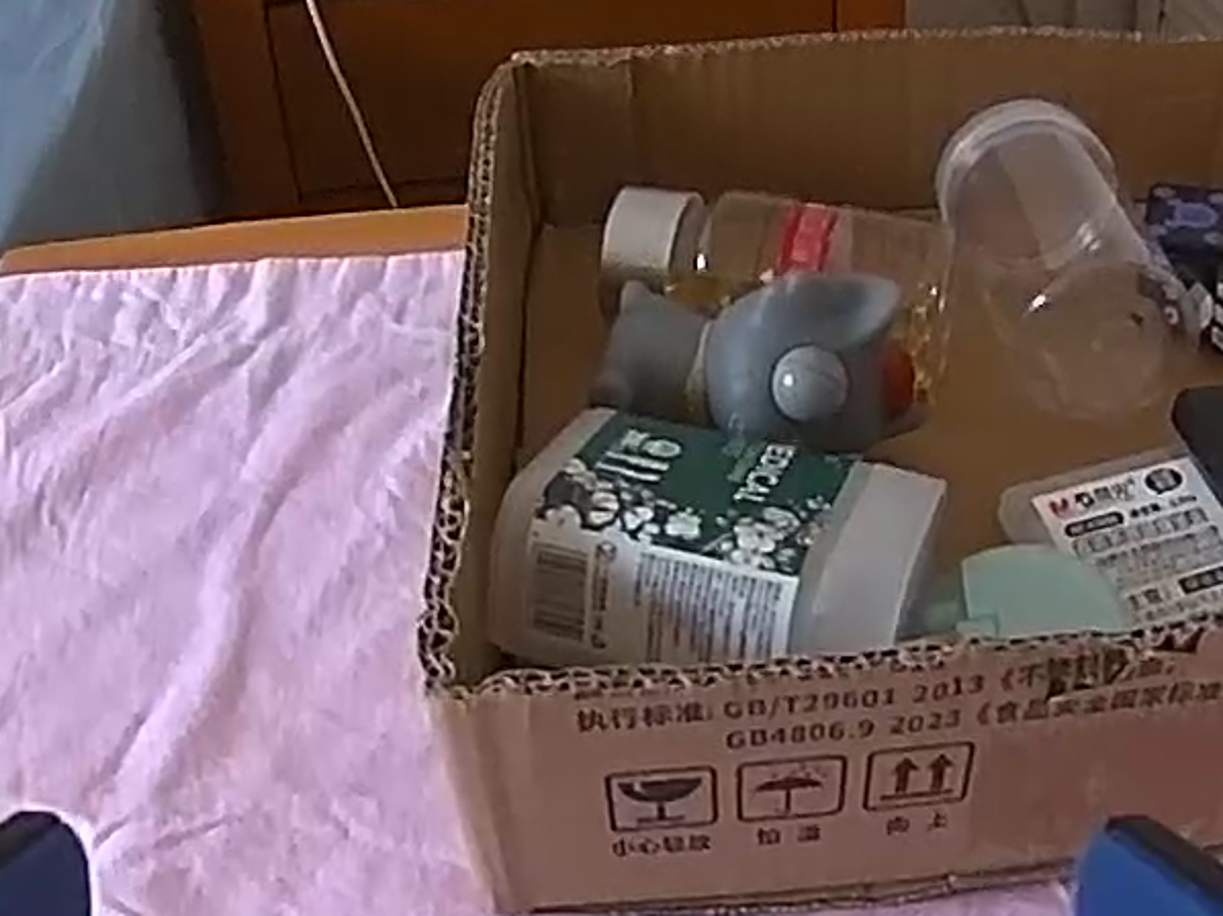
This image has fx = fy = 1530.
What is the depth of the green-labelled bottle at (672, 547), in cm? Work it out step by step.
True span ~ 8.5 cm
Opposite edges: (500, 533), (930, 570)
Span in the image = sqrt((930 - 500)**2 + (570 - 533)**2) = 432 px
Distance = focal length * true span / span in the image = 1530 * 8.5 / 432 = 30.1 cm
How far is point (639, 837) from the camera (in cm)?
28.7
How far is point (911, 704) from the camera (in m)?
0.262
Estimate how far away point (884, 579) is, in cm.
28.5
